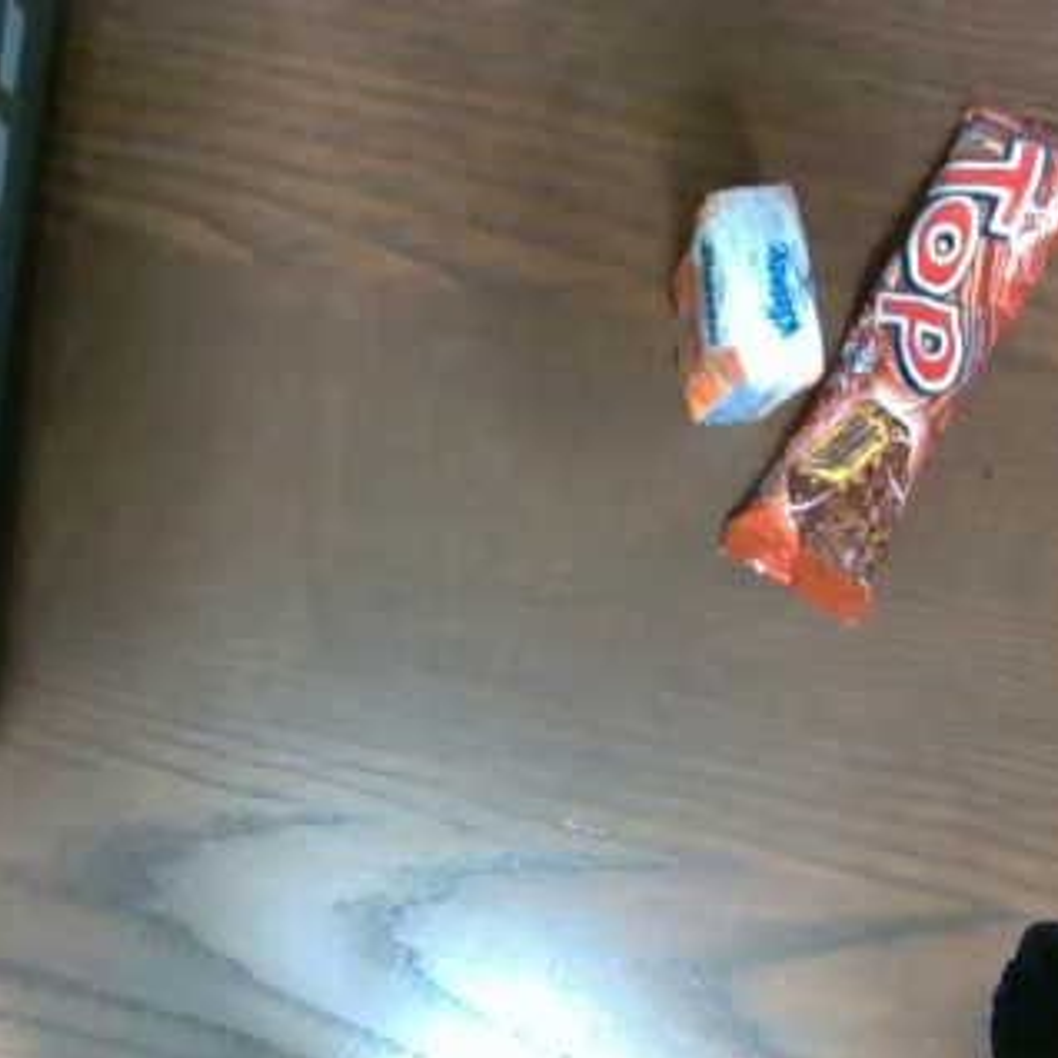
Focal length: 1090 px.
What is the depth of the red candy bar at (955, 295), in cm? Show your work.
Actual size ≈ 16.8 cm
Endpoints: (787, 585), (1051, 130)
Apparent size = √((1051 - 787)² + (585 - 130)²) = 526 px
Distance = focal length · actual size / apparent size = 1090 · 16.8 / 526 = 34.8 cm
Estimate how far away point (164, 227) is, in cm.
37.0
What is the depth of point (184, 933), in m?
0.37
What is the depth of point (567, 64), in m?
0.37
